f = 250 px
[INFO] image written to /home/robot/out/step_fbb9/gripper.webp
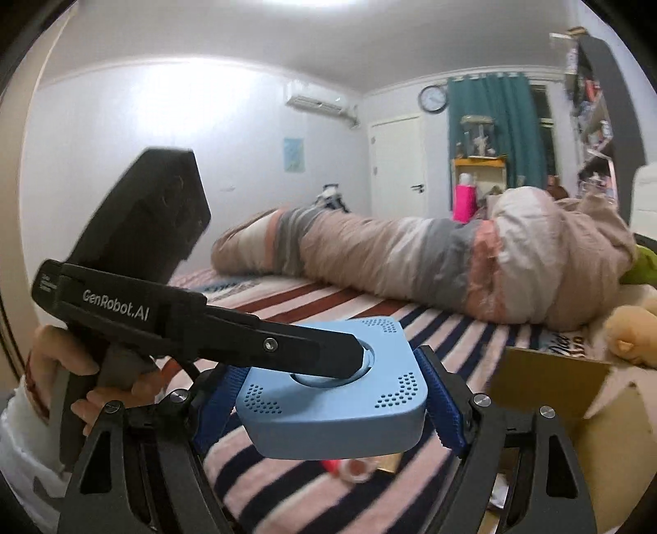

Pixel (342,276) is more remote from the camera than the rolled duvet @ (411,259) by 0.15 metres.
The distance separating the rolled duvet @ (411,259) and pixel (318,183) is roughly 2.57 metres.
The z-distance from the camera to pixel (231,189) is 2.24 metres.
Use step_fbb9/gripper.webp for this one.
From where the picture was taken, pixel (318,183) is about 2.94 metres away.
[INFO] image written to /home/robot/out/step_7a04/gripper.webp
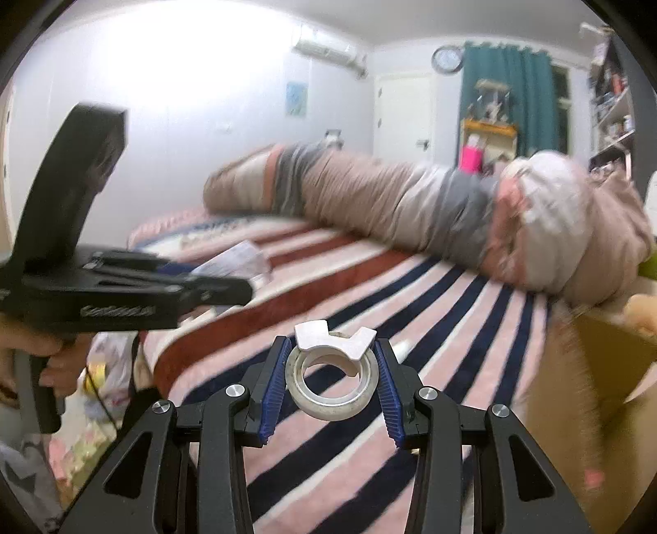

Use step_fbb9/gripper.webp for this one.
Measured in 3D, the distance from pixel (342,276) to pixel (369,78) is 3.33 metres.
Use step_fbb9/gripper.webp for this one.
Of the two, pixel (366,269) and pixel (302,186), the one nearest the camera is pixel (366,269).
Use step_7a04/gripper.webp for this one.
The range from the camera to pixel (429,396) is 0.07 metres.
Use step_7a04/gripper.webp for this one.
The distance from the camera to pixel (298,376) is 0.10 metres.
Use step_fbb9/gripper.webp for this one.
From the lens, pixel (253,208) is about 2.45 metres away.
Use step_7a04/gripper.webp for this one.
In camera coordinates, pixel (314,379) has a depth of 0.29 metres.
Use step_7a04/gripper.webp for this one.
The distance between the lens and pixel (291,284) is 0.48 metres.
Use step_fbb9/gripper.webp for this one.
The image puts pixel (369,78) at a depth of 2.61 metres.
